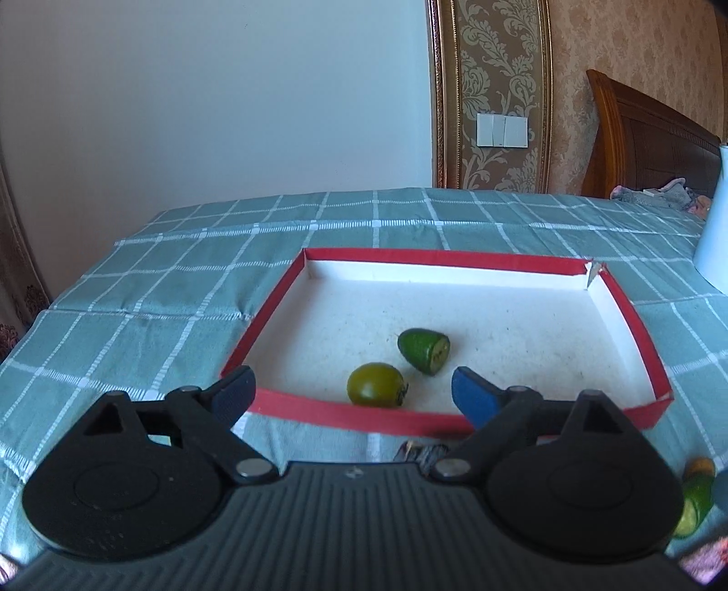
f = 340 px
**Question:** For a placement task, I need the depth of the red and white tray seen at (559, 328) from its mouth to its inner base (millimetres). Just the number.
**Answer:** 31

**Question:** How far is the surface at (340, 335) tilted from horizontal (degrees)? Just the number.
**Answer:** 2

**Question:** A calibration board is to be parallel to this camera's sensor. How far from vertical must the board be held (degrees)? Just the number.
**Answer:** 34

